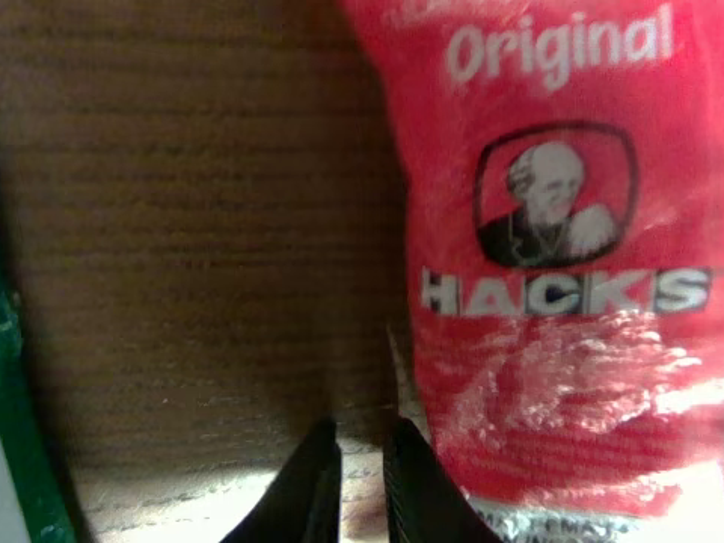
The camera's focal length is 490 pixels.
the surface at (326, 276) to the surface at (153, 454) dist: 0.04 m.
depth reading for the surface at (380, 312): 0.09 m.
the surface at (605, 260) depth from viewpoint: 0.07 m.
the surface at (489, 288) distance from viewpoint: 0.08 m.
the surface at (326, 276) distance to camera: 0.09 m.
